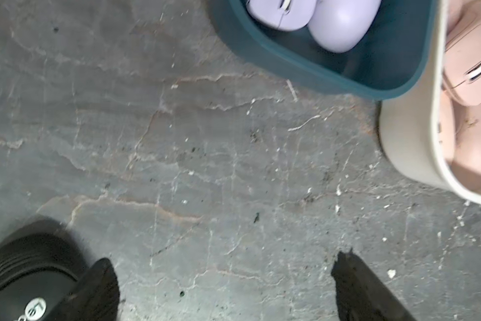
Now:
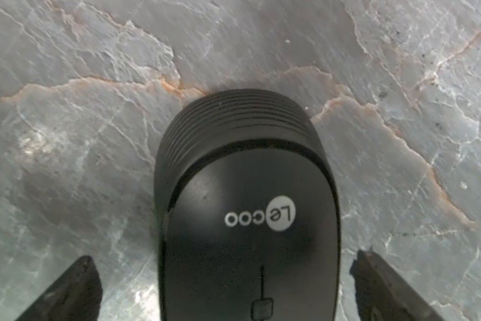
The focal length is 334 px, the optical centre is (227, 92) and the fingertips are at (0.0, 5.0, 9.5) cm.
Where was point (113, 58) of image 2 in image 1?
out of view
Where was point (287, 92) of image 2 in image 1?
[43, 222]
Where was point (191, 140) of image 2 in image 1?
out of view
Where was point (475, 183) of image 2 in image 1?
[191, 196]
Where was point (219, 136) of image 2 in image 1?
out of view
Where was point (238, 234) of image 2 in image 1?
out of view
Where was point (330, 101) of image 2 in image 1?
[75, 209]
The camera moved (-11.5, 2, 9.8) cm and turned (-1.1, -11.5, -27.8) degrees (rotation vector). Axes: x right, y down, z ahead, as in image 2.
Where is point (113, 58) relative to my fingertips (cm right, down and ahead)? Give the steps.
Same point in image 1: out of view, so can't triangulate
Estimated depth ≈ 11.7 cm
Right of the camera = (x - centre x) * depth / focal length = (113 - 227) * 11.7 / 334 = -4.0 cm
Down from the camera = (y - centre y) * depth / focal length = (58 - 92) * 11.7 / 334 = -1.2 cm
From the fingertips = (right, down, depth) - fingertips = (-4.0, -1.2, 11.7) - (0.0, 5.0, 9.5) = (-4.0, -6.2, 2.2) cm
Would the fingertips close on that exact spot? no
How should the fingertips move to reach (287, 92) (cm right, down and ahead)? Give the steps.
Same point in image 1: (43, 222)
Lens distortion: small
With the camera's turn undone = (43, 222) rotated by (1.1, 11.5, 27.8) degrees = (88, 127)
Disparity in x = 88 - 287 = -199 px
Pixels from centre = 88 - 227 = -139 px
Depth = (focal length * move right - pixels from centre * move ahead) / disparity = (334 * (-11.5) - (-139) * 9.8) / (-199) = (-3841 - (-1362.2)) / (-199) = -2478.8 / (-199) = 12.5 cm
Right of the camera = (x - centre x) * depth / focal length = (287 - 227) * 12.5 / 334 = 2.2 cm
Down from the camera = (y - centre y) * depth / focal length = (92 - 92) * 12.5 / 334 = 0.0 cm
From the fingertips = (right, down, depth) - fingertips = (2.2, 0.0, 12.5) - (0.0, 5.0, 9.5) = (2.2, -5.0, 3.0) cm
Would the fingertips close on that exact spot? no
